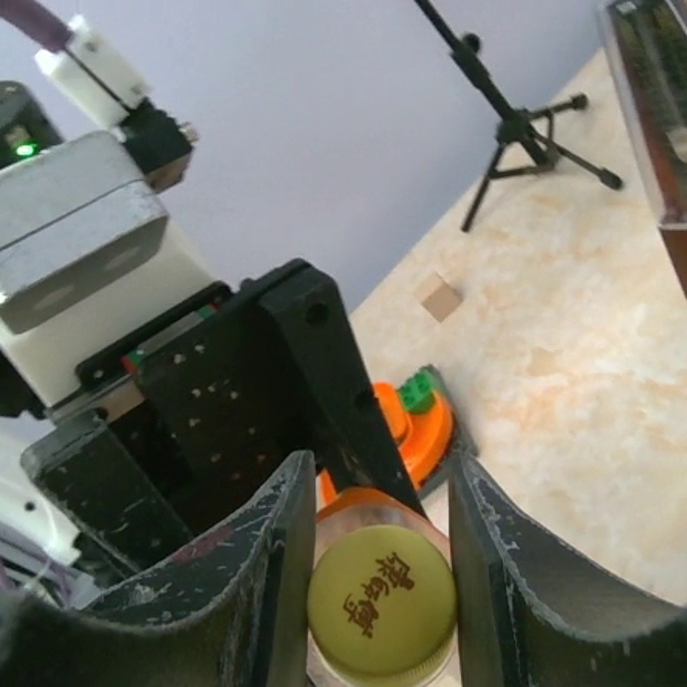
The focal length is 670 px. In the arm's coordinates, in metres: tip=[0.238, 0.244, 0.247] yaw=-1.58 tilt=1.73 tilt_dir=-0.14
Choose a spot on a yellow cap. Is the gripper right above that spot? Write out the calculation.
Yellow cap: pixel (379, 607)
Spot straight below the gripper: below the image
Error right in the image ≈ -0.002 m
Error up in the image ≈ -0.034 m (measured parallel to the ground, though from here the point appears above the landing spot)
Image right, in the arm's axes = (cos(yaw), sin(yaw)) = (cos(-1.58), sin(-1.58)) = (-0.009, -1.000)
Image up, in the arm's axes = (-sin(yaw), cos(yaw)) = (1.000, -0.009)
Move = error right * image right + error up * image up = -0.002 * (-0.009, -1.000) + (-0.034) * (1.000, -0.009) = (-0.034, 0.002) m
Target = tip + move = (0.238, 0.244) + (-0.034, 0.002) = (0.204, 0.246) m
Length of the move = sqrt((-0.034)^2 + 0.002^2) = 0.034 m
Lined up (within 0.02 m)? 0.034 >= 0.02, so no
